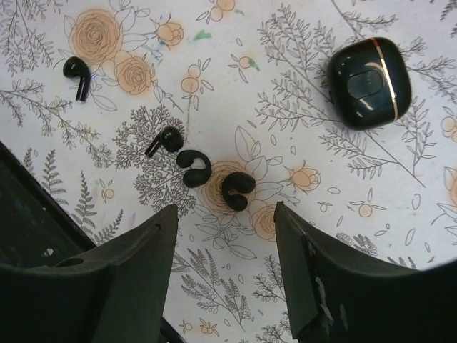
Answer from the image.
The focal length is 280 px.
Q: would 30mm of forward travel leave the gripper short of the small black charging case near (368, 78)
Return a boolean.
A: true
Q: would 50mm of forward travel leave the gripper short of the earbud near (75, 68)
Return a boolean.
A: true
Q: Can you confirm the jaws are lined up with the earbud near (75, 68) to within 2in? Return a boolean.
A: false
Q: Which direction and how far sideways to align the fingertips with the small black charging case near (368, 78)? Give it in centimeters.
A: right 8.4
